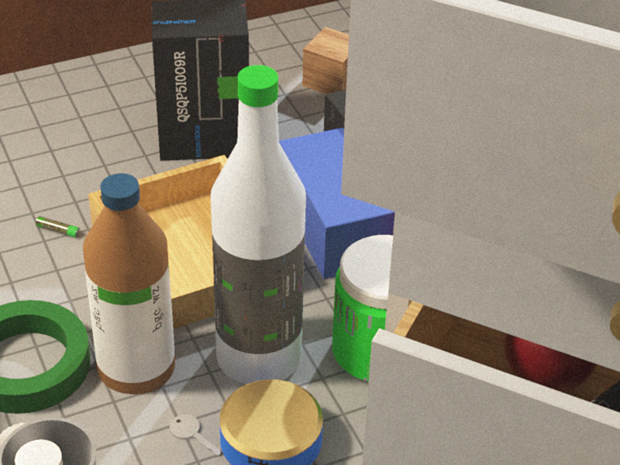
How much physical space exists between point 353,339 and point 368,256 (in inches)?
2.84

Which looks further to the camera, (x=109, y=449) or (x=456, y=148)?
(x=109, y=449)

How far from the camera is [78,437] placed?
3.418 ft

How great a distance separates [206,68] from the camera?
4.383 ft

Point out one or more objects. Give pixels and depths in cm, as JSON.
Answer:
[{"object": "box", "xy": [198, 75], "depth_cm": 134.1}, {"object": "can", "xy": [270, 425], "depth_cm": 110.7}]

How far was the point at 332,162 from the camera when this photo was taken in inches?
51.53

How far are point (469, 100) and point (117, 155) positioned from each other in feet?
2.784

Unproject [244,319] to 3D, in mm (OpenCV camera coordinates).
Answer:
(-54, 72, 1131)

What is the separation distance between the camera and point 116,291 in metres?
1.090

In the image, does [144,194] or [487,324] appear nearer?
[487,324]

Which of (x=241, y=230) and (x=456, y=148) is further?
(x=241, y=230)

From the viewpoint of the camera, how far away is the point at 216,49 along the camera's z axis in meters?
1.322

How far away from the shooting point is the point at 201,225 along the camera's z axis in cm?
133.2

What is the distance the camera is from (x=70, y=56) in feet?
5.042

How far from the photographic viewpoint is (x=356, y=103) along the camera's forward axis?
0.641m

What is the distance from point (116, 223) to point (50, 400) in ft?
0.613

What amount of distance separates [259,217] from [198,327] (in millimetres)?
212

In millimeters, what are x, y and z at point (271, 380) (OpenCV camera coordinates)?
(-32, 124, 1143)
